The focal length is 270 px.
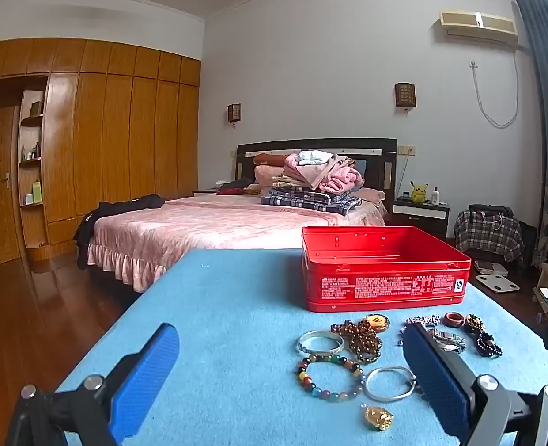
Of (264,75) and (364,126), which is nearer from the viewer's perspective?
(364,126)

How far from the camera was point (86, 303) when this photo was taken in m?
1.51

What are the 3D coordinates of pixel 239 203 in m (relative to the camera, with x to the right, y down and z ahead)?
(-0.241, -0.136, 1.917)

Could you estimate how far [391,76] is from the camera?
2255 mm

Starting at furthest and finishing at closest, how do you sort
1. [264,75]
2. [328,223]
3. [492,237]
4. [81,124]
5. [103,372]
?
[264,75] → [81,124] → [492,237] → [328,223] → [103,372]

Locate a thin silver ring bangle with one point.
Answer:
[389,383]

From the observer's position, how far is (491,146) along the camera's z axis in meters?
1.82

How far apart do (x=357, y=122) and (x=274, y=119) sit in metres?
1.03

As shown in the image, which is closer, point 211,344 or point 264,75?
point 211,344

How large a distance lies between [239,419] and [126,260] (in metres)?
1.29

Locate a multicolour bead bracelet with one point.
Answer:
[329, 379]

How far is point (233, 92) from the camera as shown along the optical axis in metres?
3.40

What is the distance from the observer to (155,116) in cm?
324.3

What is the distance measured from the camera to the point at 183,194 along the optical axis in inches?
150.95

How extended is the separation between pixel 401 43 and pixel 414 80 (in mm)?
450

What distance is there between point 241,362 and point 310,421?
0.10 metres

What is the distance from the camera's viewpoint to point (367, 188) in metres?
2.42

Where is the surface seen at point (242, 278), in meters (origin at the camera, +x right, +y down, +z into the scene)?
(-0.055, 0.094, 0.460)

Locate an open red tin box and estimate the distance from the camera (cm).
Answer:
[383,270], 32.2 cm

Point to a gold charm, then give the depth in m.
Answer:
(377, 418), 0.154 m

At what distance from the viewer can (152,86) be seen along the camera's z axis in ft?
10.15
